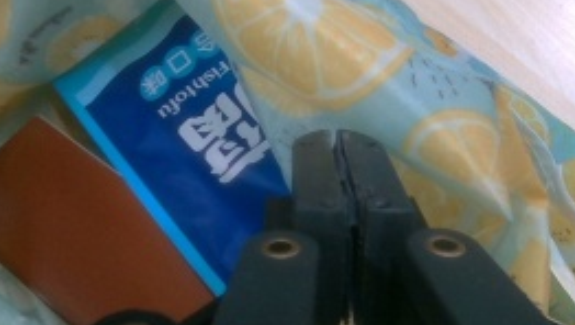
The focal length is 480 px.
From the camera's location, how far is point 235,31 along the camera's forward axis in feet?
0.38

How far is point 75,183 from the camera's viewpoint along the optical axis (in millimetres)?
200

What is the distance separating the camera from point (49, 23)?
0.614ft

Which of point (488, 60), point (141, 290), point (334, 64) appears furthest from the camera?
point (488, 60)

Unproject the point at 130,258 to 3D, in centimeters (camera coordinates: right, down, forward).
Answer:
(-6.1, 3.7, 18.6)

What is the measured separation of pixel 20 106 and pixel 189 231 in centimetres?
10.0

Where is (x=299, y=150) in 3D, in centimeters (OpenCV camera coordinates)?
(0.2, -0.3, 9.6)

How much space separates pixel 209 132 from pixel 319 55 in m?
0.11

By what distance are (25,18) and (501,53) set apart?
0.25m

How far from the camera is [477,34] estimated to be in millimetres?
286

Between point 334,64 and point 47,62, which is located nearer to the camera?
point 334,64

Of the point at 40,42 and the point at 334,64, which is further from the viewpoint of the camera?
the point at 40,42

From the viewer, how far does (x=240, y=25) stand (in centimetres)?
11.4

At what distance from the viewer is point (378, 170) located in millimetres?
87

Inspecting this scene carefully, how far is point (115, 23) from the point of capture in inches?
8.06

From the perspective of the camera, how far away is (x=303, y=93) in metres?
0.11

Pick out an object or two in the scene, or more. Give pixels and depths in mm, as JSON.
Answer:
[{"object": "blue packet", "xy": [176, 135], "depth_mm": 206}]

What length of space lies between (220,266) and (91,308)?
0.05 m
